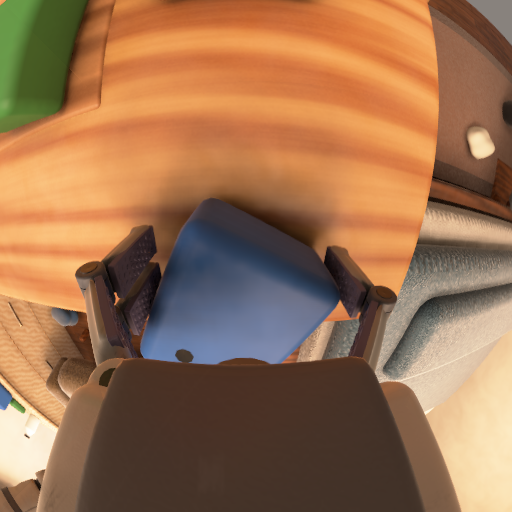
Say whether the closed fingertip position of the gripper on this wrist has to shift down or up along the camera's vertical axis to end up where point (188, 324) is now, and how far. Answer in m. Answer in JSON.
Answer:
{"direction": "down", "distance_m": 0.032}

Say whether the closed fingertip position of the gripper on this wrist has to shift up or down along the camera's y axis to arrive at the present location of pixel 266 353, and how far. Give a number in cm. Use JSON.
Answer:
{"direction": "down", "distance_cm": 5.3}

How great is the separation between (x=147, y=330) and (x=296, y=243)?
0.105m

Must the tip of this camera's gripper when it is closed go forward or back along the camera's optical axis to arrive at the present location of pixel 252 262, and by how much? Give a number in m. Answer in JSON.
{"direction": "back", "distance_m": 0.038}

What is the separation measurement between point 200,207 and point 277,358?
0.097m

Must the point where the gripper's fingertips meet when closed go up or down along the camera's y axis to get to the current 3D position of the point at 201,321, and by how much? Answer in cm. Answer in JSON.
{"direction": "down", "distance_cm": 2.9}

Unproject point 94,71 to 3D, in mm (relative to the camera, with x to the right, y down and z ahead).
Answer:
(-110, -126, 85)

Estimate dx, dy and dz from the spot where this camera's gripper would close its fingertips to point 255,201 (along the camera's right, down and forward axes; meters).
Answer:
(0.008, -0.039, 0.008)

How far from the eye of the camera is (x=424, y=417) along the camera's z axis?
29mm

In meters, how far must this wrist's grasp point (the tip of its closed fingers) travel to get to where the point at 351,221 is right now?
0.085

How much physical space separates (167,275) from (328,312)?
8.3cm

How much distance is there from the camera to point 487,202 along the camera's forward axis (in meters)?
0.624

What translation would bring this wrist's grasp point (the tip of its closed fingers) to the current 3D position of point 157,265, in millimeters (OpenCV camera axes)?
(-54, 2, 0)

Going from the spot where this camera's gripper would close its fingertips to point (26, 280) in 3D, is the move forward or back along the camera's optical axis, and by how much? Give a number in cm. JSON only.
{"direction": "forward", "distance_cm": 2.8}

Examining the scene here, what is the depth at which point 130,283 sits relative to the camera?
0.097m

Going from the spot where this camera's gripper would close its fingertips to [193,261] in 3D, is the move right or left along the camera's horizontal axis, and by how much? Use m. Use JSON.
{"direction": "left", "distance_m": 0.018}

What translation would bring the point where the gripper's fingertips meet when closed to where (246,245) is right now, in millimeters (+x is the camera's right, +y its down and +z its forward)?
(5, -8, -38)

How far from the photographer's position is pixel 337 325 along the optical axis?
0.595m

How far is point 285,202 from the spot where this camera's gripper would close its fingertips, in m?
0.049

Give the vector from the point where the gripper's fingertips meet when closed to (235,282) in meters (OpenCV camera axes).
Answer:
(0.000, 0.008, -0.036)
